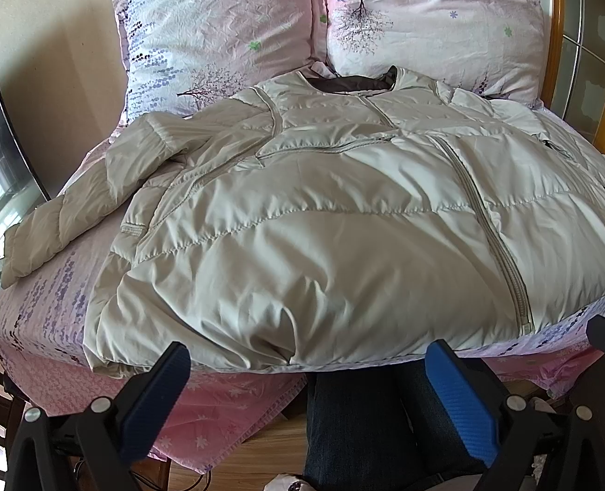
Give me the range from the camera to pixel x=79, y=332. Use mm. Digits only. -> 185
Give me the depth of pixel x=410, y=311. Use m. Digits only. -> 0.123
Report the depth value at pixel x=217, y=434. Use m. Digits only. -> 0.419
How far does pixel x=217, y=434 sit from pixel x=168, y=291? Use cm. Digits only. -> 42.2
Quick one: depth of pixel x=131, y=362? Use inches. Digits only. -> 5.2
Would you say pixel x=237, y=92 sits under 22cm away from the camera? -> No
